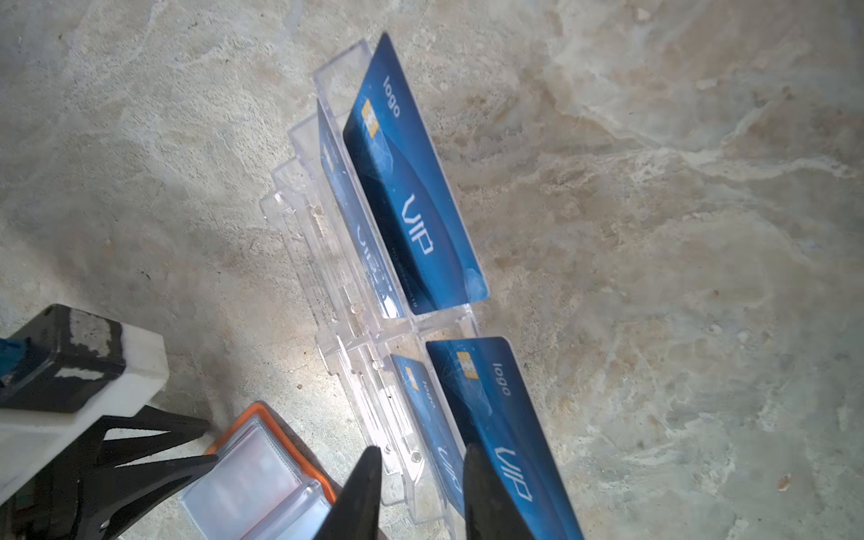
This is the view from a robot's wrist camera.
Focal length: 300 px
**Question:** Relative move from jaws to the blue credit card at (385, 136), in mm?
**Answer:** 10 mm to the left, 85 mm up, 62 mm forward

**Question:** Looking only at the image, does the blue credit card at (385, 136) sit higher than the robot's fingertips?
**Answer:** yes

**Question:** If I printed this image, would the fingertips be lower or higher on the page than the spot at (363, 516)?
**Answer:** higher

